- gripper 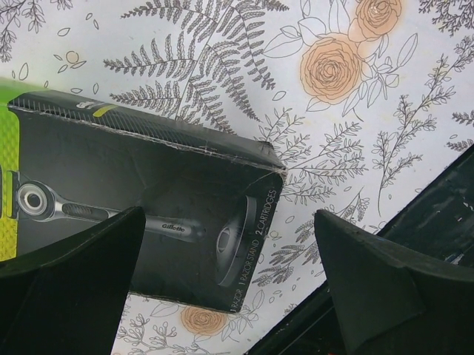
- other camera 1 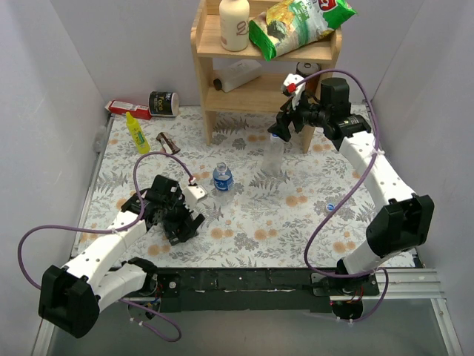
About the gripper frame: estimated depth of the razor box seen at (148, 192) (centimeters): 15.1
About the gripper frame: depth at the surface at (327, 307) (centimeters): 24.5
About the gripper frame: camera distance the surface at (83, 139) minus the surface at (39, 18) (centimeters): -2.7
